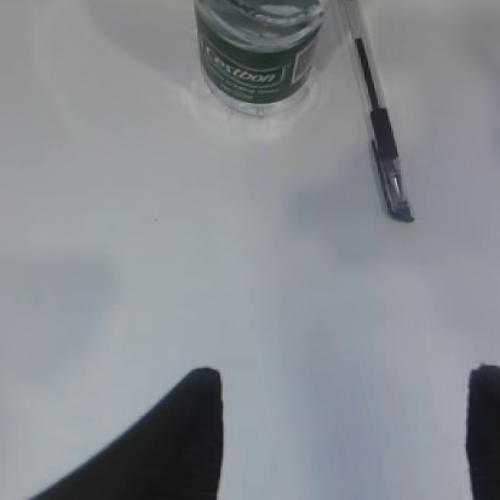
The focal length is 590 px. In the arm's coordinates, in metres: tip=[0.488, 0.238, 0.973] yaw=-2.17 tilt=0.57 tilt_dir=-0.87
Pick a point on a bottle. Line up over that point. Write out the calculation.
Bottle: at (257, 44)
Going straight down, the gripper lands at: (276, 381)
Error right in the picture ~ -0.017 m
Error up in the picture ~ 0.144 m
Picture right, in the arm's axes = (cos(yaw), sin(yaw)) = (cos(-2.17), sin(-2.17)) = (-0.564, -0.826)
Picture up, in the arm's axes = (-sin(yaw), cos(yaw)) = (0.826, -0.564)
Move = error right * picture right + error up * picture up = -0.017 * (-0.564, -0.826) + 0.144 * (0.826, -0.564) = (0.129, -0.067) m
Target = tip + move = (0.488, 0.238) + (0.129, -0.067) = (0.617, 0.171) m
Length of the move = sqrt(0.129**2 + (-0.067)**2) = 0.145 m
Lined up before the move (within 0.02 m)? 0.145 >= 0.02, so no
